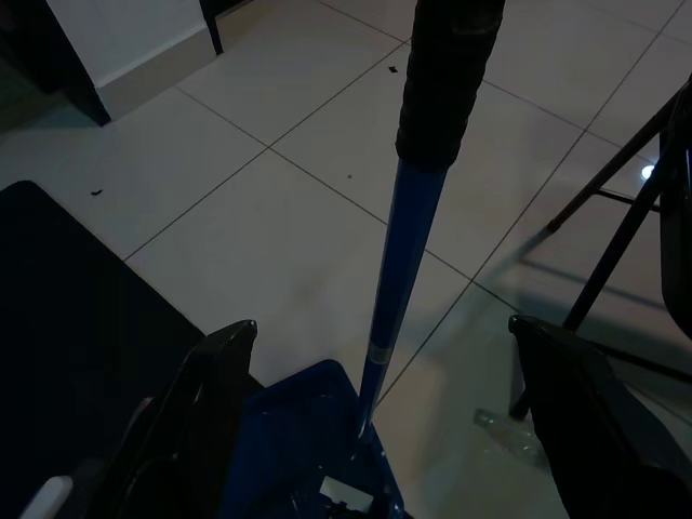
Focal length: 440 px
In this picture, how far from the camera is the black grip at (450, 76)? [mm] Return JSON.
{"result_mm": 64}
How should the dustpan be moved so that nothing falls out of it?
Lift it by the upright pole and keep the pan level so the bits inside don't spill.
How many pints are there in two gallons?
There are 16 pints in two gallons.
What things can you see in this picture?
There is a blue dustpan with a long pole, a dark mat, a clear plastic bottle, dark metal furniture legs, a tiled floor and two black gripper fingers.
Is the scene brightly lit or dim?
It is dim, with the dark objects losing much of their detail in shadow.
